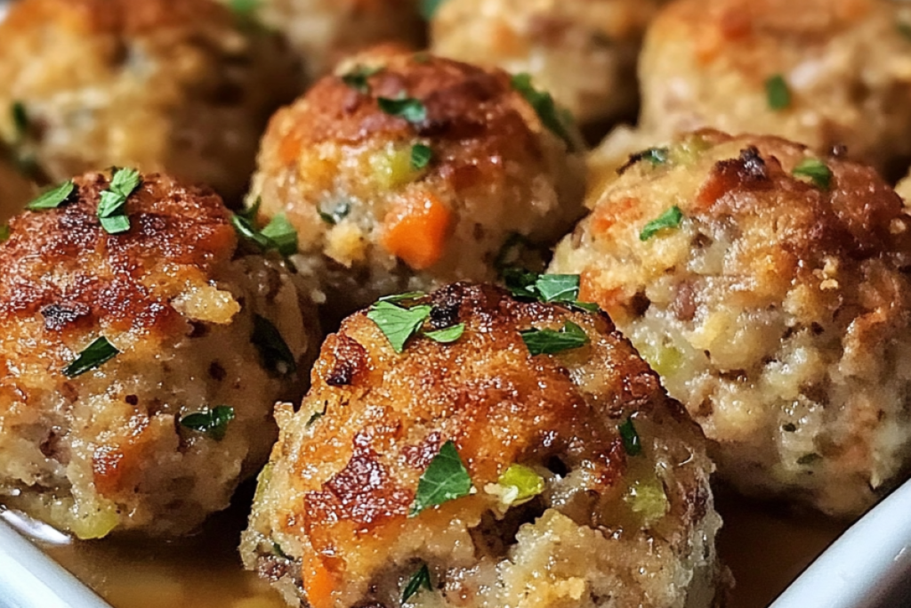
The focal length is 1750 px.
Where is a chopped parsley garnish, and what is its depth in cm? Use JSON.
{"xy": [544, 108], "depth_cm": 27.1}
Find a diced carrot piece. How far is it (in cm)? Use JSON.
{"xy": [417, 230], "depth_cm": 24.5}
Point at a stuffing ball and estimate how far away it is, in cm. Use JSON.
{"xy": [416, 174], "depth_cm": 25.0}
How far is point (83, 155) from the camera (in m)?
0.298
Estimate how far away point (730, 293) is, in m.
0.227
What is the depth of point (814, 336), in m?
0.224
